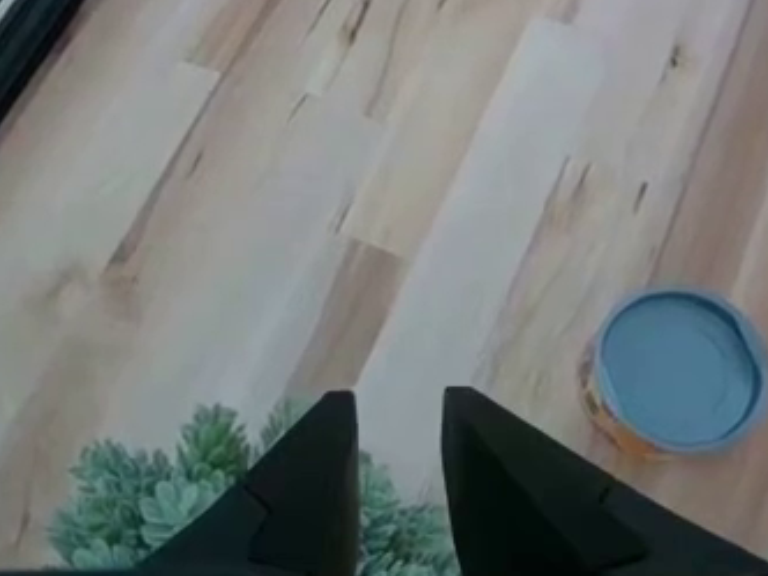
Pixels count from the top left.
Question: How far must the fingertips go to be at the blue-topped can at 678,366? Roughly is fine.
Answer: Estimated at 0.22 m.

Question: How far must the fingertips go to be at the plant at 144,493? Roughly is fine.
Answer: Estimated at 0.12 m.

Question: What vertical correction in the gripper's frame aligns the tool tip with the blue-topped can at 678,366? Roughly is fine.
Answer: Move 0.07 m down.

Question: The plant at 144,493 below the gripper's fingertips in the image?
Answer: Yes.

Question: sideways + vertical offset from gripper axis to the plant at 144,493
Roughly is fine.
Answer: Move the gripper 0.06 m left and 0.07 m down.

